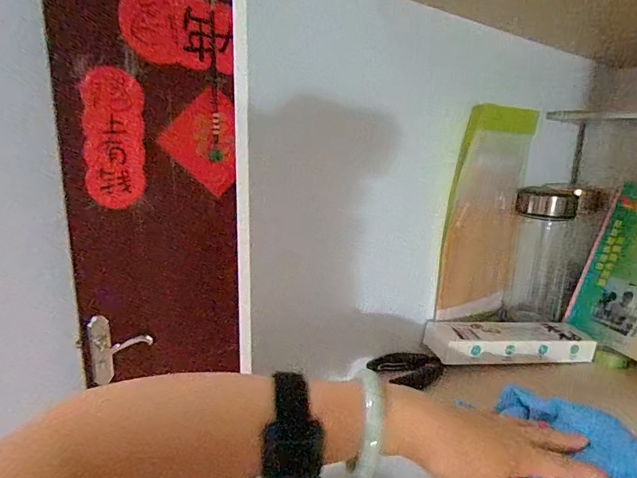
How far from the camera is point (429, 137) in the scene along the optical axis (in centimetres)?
43.2

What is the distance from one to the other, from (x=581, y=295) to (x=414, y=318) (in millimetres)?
243

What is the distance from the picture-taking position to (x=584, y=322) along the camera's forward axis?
50.9 centimetres

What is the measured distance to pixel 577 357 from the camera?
0.456 metres

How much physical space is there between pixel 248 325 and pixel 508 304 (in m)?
0.370

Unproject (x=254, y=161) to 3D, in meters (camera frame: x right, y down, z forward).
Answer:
(-0.049, -0.059, 0.317)

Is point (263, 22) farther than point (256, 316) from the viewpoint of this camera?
No

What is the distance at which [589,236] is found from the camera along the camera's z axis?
1.708ft

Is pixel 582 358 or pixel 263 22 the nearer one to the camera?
pixel 263 22

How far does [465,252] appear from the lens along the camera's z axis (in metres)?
0.476

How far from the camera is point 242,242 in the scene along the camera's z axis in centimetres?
33.9

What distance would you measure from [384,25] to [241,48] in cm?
14.4

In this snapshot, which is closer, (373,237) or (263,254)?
(263,254)

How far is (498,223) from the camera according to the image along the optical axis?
50.3cm

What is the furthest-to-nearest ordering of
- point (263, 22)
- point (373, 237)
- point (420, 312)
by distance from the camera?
1. point (420, 312)
2. point (373, 237)
3. point (263, 22)

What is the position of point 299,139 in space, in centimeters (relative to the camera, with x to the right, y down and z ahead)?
(-1.6, -8.4, 34.6)

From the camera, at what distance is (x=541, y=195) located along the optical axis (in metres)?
0.491

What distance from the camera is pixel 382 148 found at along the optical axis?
0.407 metres

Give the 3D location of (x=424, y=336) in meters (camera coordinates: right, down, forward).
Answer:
(0.124, 0.114, 0.473)

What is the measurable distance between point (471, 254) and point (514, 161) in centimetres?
13.2

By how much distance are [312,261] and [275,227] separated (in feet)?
0.190

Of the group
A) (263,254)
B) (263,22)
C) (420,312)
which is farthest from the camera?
(420,312)

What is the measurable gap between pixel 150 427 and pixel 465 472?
0.195 meters
